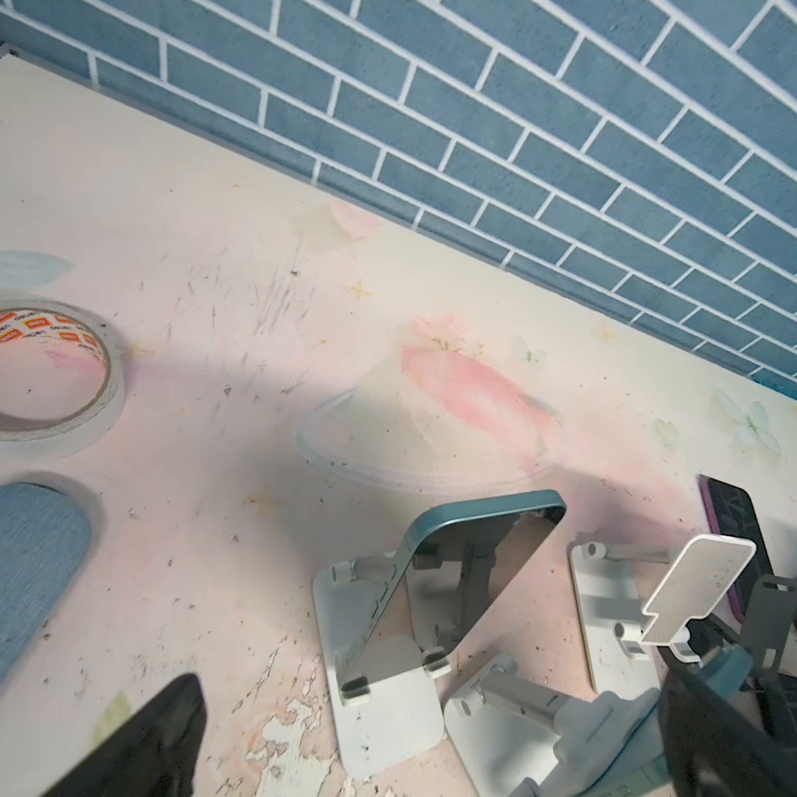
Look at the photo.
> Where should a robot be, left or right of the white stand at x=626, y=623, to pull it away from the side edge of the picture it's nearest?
Left
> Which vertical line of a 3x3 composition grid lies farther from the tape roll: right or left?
Right
